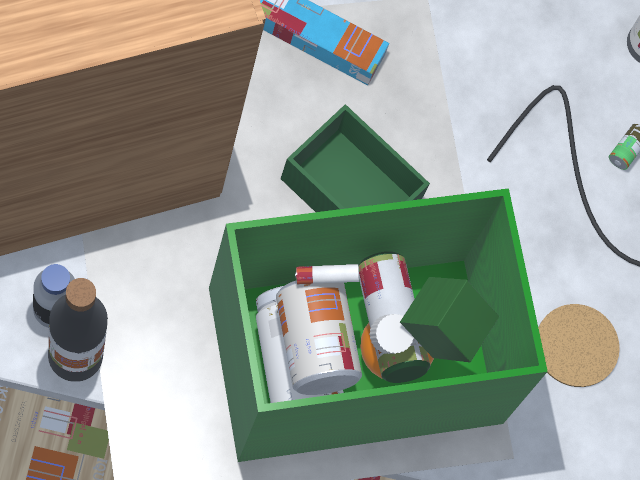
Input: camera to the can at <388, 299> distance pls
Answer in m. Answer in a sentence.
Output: The range from the camera to the can at <388, 299> is 2.33 meters.
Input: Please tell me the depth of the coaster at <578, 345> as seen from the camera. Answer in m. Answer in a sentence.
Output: From the lens, the coaster at <578, 345> is about 2.48 meters away.
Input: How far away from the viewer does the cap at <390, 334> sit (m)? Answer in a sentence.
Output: The picture puts the cap at <390, 334> at a depth of 2.28 meters.
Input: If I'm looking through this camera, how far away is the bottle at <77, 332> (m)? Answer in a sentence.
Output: Measured from the camera, the bottle at <77, 332> is 2.25 meters away.
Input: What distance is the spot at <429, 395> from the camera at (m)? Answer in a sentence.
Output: The distance between the camera and the spot at <429, 395> comes out to 2.25 meters.
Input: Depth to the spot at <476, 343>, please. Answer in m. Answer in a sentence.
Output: The depth of the spot at <476, 343> is 2.26 meters.
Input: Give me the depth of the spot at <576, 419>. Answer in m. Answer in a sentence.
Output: The camera is separated from the spot at <576, 419> by 2.46 meters.
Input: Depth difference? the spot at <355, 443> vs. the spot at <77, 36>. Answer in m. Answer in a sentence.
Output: The range offset of the spot at <355, 443> beyond the spot at <77, 36> is 0.39 meters.
